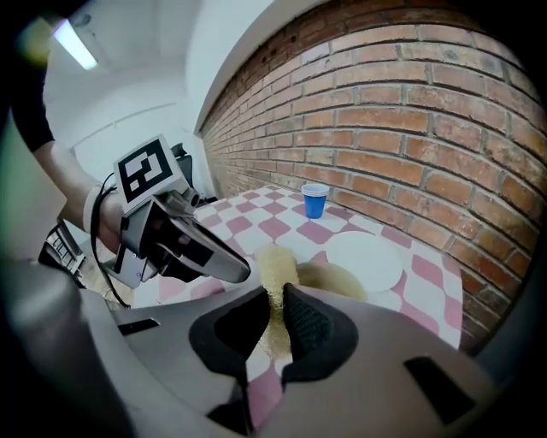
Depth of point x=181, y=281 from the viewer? 21.7 centimetres
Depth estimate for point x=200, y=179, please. 248.2 centimetres
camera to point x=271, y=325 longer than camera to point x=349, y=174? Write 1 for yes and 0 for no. 0
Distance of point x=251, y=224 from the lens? 37.3 centimetres
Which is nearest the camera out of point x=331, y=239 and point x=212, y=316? point x=212, y=316
